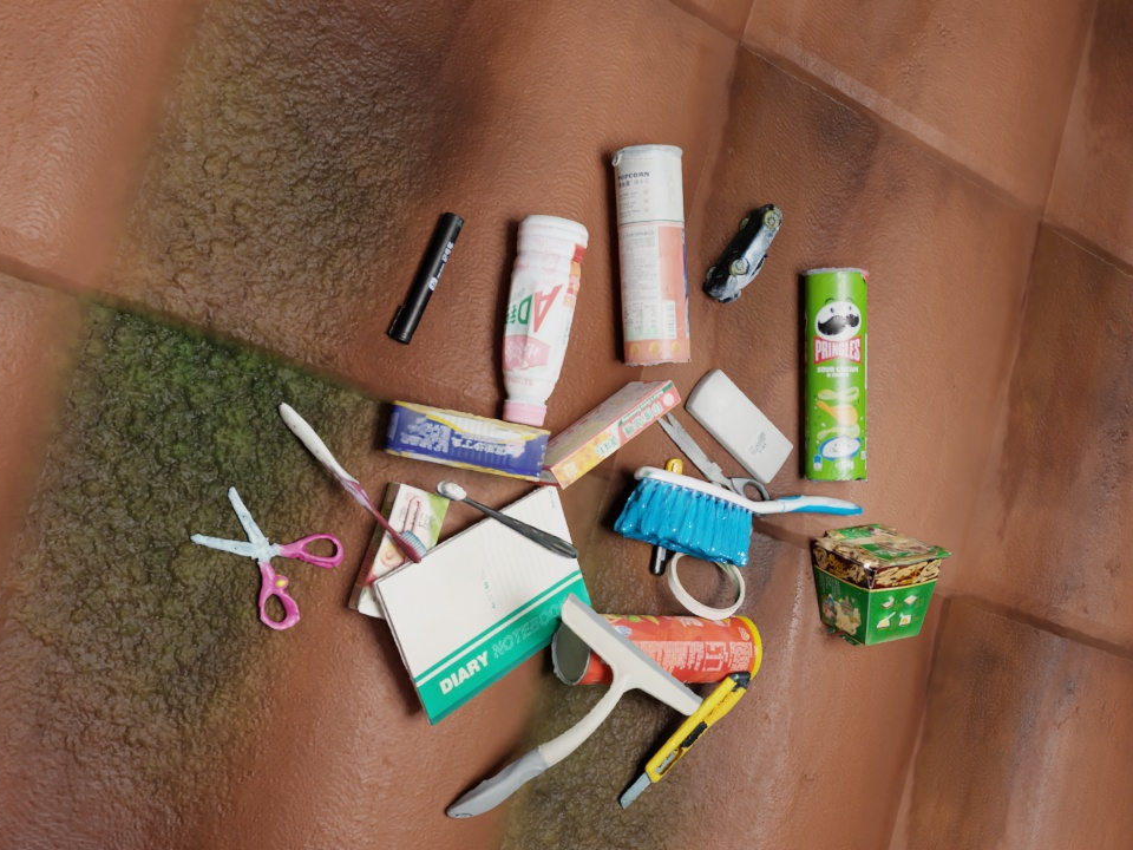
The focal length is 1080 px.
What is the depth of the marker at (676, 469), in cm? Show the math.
Edge pixels: (675, 457), (656, 575)
Physical size parallel to the image plane ≈ 12.5 cm
Size in the image = √((675 − 656)² + (575 − 457)²) = 120 px
Distance from the camera = focal length × physical size ÷ size in the image = 1080 × 12.5 ÷ 120 = 112.5 cm
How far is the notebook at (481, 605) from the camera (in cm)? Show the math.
Edge pixels: (403, 662), (577, 561)
Physical size parallel to the image plane ≈ 19.0 cm
Size in the image = √((577 − 403)² + (662 − 561)²) = 201 px
Distance from the camera = focal length × physical size ÷ size in the image = 1080 × 19.0 ÷ 201 = 102.1 cm
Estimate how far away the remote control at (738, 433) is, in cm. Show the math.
Edge pixels: (697, 383), (781, 467)
Physical size parallel to the image plane ≈ 12.9 cm
Size in the image = √((781 − 697)² + (467 − 383)²) = 119 px
Distance from the camera = focal length × physical size ÷ size in the image = 1080 × 12.9 ÷ 119 = 117.1 cm
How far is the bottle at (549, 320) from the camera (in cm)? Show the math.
Edge pixels: (556, 216), (520, 423)
Physical size parallel to the image plane ≈ 20.2 cm
Size in the image = √((556 − 520)² + (423 − 216)²) = 210 px
Distance from the camera = focal length × physical size ÷ size in the image = 1080 × 20.2 ÷ 210 = 103.9 cm
